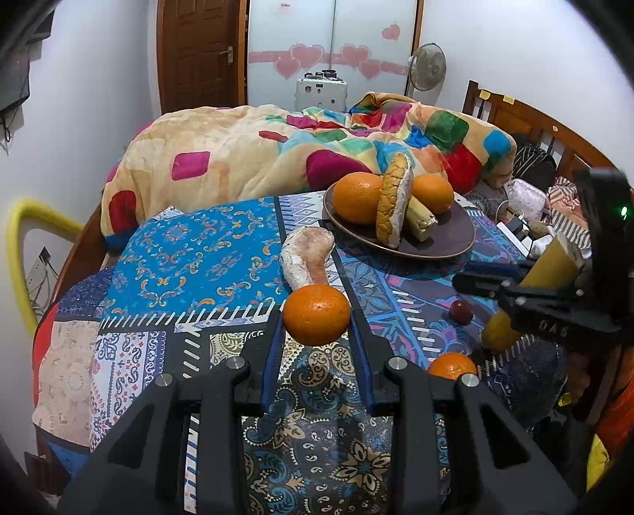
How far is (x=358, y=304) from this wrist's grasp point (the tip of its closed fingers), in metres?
0.079

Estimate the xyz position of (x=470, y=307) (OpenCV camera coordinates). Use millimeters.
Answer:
(136, 47, 184)

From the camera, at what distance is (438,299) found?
0.205 m

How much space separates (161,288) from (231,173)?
0.339 metres

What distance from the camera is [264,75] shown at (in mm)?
1534

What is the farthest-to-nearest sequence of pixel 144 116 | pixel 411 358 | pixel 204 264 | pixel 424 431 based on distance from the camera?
pixel 144 116, pixel 204 264, pixel 411 358, pixel 424 431

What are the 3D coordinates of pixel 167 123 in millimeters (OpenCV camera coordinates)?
(-439, -383, 532)

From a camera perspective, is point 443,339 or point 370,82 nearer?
point 443,339

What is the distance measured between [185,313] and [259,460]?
0.134 meters

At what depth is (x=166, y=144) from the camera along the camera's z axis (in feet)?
1.639

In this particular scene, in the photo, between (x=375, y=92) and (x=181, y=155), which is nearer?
(x=181, y=155)

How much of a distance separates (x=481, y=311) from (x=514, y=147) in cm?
67.4

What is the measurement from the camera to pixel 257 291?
0.207 m

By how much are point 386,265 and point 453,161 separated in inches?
22.72

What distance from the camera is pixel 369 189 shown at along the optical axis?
0.238 meters

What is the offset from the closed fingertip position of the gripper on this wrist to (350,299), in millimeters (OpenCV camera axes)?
(28, 3, 74)

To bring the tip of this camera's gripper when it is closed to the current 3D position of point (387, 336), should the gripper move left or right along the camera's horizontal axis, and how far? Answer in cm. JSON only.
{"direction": "right", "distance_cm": 5.5}

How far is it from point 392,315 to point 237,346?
12.7 centimetres

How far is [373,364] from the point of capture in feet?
0.254

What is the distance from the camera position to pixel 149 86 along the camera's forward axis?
62.69 inches

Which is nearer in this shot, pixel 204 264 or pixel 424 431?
pixel 424 431

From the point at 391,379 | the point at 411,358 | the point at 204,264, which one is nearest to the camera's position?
the point at 391,379

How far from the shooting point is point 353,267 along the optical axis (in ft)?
0.765

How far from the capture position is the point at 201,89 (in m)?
1.857

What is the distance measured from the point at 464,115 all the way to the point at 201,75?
8.000ft

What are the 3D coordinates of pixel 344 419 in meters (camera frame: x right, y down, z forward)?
(0.017, 0.105, 0.130)

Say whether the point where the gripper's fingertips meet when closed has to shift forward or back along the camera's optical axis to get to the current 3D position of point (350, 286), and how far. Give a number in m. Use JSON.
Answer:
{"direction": "forward", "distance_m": 0.085}
